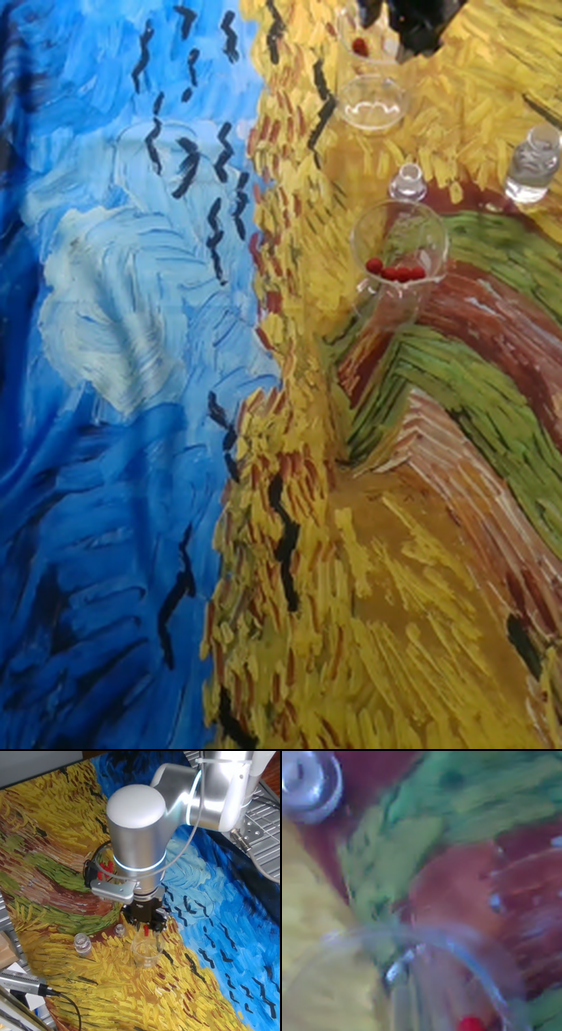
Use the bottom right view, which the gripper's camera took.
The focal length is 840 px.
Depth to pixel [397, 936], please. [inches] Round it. 16 in, roughly.
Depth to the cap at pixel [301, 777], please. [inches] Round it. 17 in, roughly.
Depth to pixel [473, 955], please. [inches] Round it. 16 in, roughly.
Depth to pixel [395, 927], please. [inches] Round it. 16 in, roughly.
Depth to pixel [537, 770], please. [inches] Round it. 16 in, roughly.
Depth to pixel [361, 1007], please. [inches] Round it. 17 in, roughly.
